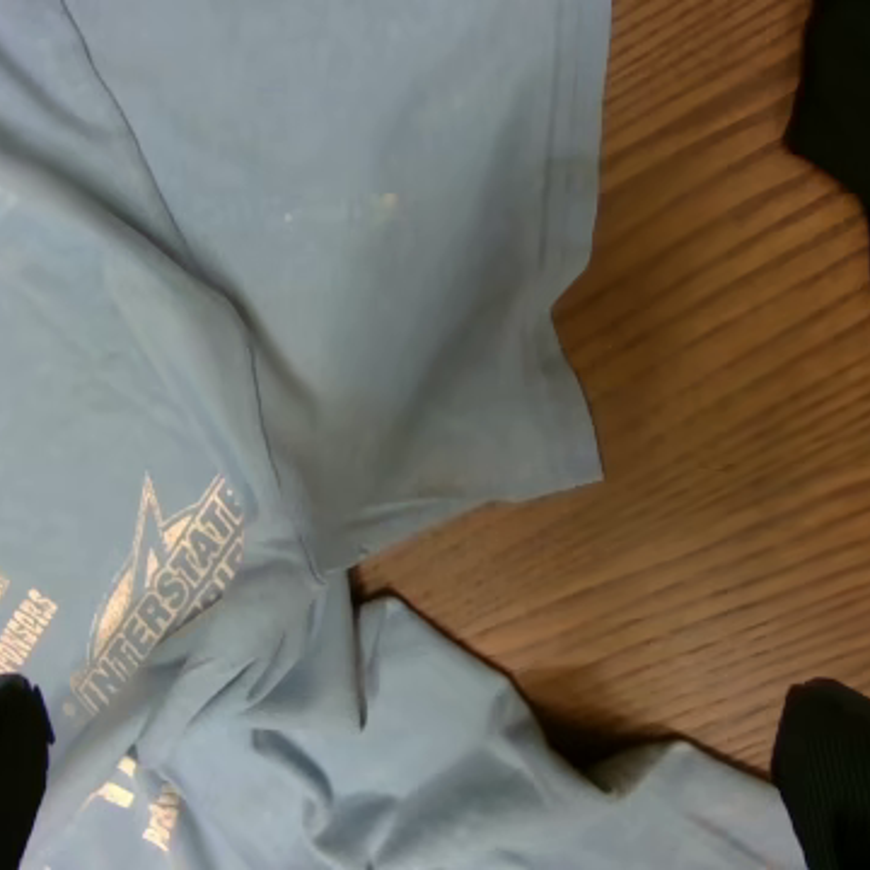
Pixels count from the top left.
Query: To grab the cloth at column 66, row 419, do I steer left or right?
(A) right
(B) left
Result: B
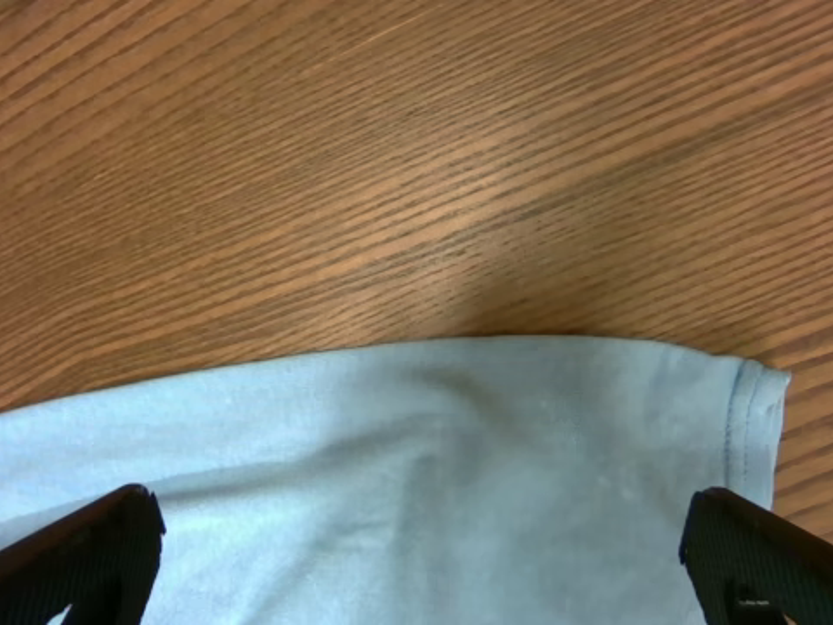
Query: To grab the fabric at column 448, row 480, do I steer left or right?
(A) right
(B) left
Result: A
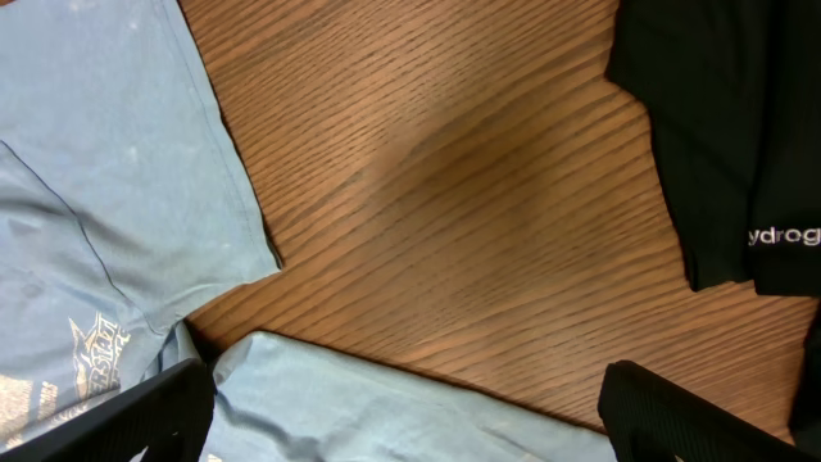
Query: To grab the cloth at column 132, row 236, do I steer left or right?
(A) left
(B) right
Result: A
